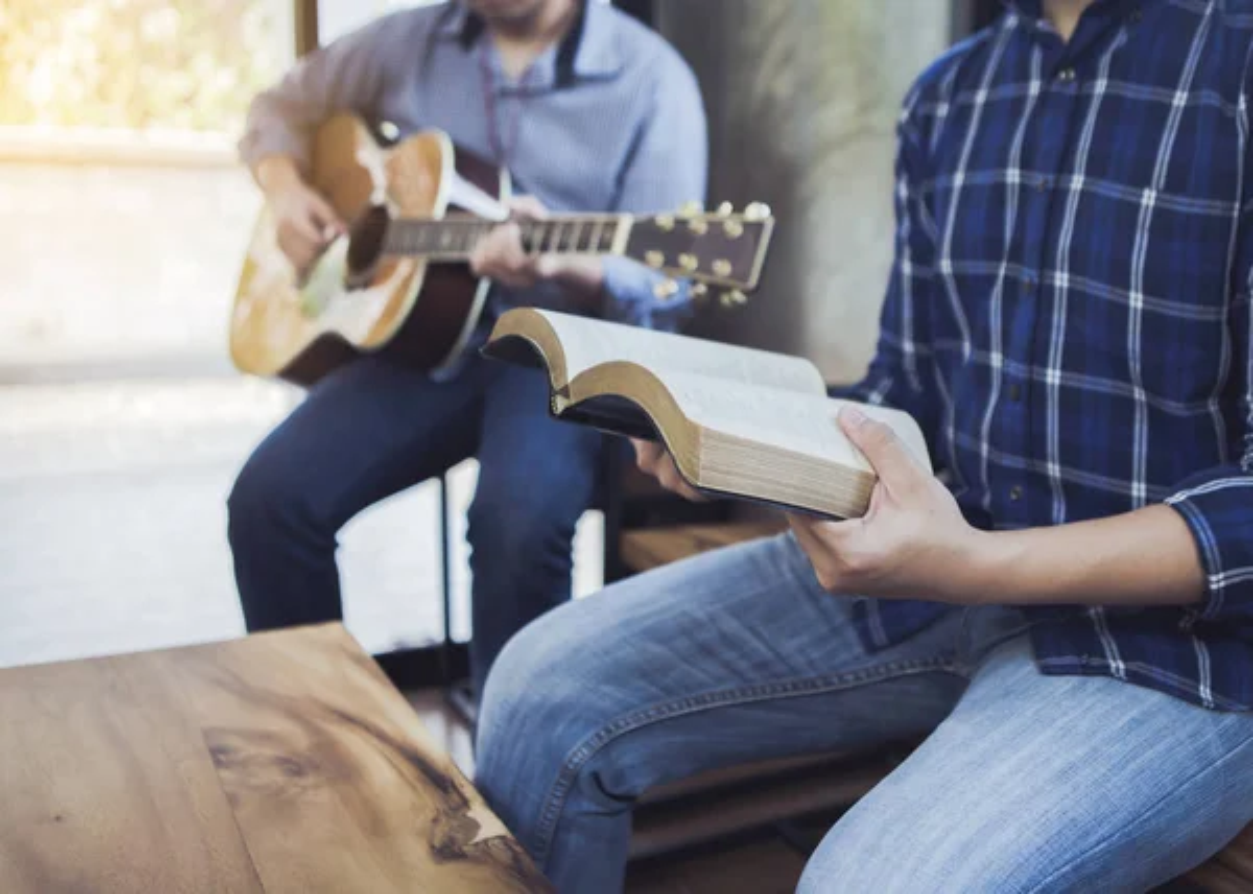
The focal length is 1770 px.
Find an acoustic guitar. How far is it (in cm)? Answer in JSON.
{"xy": [435, 249], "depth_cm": 217.1}
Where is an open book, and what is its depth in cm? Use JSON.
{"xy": [704, 408], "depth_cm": 119.4}
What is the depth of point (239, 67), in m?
2.390
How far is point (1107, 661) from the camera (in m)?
1.365
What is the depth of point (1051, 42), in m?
1.565
